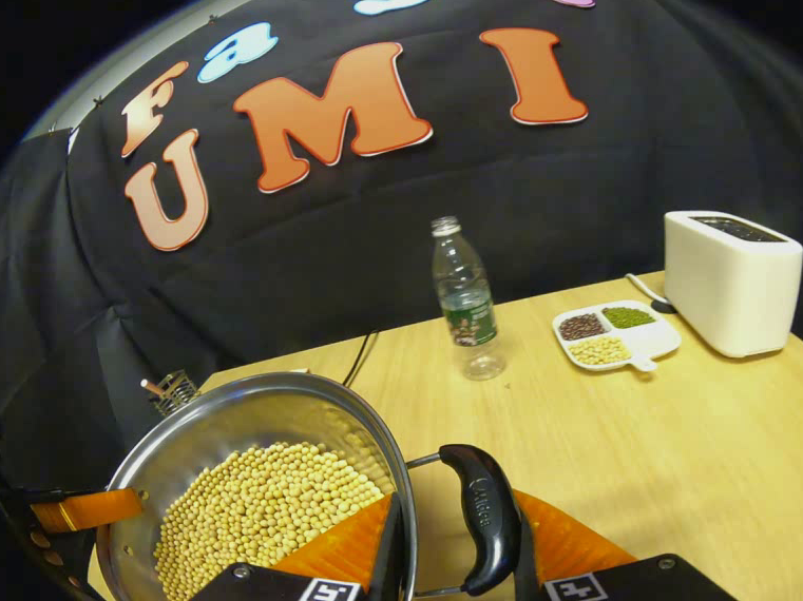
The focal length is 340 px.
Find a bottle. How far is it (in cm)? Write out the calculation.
Pixel: (464, 297)
Endpoints: (440, 304), (490, 291)
Span in pixels = √((490 − 440)² + (304 − 291)²) = 52 px
Real span ≈ 5.9 cm
Distance = focal length × real span / span in pixels = 340 × 5.9 / 52 = 38.6 cm
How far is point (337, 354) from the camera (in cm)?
58.7
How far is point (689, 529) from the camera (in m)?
0.174
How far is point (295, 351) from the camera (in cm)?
73.4
